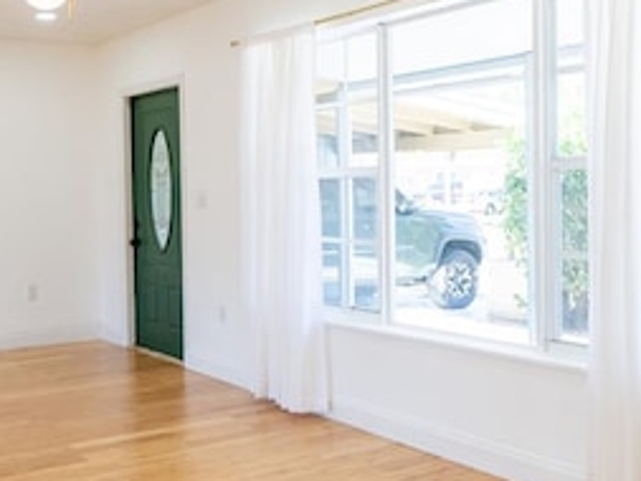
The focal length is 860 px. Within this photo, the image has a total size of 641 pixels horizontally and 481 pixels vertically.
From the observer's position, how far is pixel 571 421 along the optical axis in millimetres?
3798

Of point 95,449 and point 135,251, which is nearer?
point 95,449

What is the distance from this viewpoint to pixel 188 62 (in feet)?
19.7

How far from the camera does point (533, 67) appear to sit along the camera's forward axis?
13.0 ft

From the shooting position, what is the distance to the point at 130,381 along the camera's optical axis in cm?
581

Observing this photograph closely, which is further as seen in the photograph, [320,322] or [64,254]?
[64,254]

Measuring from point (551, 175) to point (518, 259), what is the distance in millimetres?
456

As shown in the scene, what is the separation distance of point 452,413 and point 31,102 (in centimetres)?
449

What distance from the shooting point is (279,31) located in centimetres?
499

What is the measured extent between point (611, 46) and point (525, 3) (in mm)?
690

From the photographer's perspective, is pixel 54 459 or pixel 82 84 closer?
pixel 54 459

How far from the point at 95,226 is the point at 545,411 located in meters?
4.57

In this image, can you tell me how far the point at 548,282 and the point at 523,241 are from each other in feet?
0.84

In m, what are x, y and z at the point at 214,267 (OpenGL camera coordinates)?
(-0.75, -0.18, -5.90)

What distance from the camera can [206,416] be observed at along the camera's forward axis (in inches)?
195

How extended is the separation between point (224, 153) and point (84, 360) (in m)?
2.05

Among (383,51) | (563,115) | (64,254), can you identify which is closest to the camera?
(563,115)

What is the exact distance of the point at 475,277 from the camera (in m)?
4.40

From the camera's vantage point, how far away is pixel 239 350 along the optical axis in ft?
18.8

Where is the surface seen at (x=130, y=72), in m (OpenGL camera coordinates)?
(-1.53, 1.36, -6.68)

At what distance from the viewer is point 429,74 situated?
4.50 m

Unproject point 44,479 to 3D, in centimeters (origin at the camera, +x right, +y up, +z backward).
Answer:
(-127, -110, -385)

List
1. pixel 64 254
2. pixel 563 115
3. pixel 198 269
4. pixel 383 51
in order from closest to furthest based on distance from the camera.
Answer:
pixel 563 115 → pixel 383 51 → pixel 198 269 → pixel 64 254
